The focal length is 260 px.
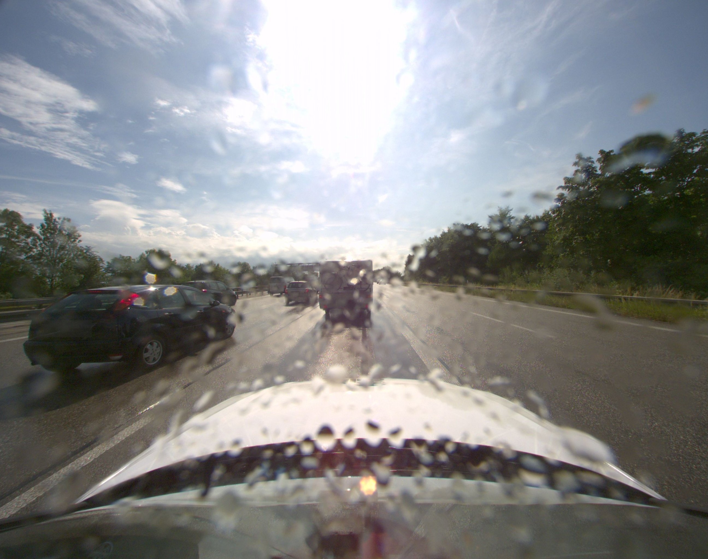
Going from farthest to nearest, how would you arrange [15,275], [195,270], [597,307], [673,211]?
1. [195,270]
2. [15,275]
3. [673,211]
4. [597,307]

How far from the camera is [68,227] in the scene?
33382 millimetres

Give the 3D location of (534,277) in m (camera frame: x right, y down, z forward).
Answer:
(14.75, -0.03, 22.24)

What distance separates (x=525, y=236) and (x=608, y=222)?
16166mm

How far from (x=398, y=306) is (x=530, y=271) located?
1704cm

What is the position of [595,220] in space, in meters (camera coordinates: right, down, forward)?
(12.97, -3.13, 14.56)

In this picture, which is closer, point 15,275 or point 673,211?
point 673,211

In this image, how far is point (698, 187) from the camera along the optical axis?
39.6 feet

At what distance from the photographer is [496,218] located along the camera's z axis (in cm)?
3112

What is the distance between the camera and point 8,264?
31.5 m

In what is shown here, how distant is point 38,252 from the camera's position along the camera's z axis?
3241cm

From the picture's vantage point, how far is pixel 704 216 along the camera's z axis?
13.5 m

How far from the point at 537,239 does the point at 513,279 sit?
29.0 ft

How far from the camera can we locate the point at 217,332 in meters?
6.73

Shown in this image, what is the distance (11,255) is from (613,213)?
180 feet

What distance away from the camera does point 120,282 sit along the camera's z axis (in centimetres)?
5441

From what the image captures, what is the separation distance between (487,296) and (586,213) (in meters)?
8.65

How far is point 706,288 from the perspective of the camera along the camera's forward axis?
10653 mm

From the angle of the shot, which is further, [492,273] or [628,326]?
[492,273]

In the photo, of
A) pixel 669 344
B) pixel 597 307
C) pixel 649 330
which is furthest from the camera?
pixel 597 307

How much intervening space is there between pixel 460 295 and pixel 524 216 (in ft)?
53.1

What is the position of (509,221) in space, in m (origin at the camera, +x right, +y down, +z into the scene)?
(17.63, -6.50, 31.08)

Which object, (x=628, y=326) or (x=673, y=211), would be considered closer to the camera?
(x=628, y=326)
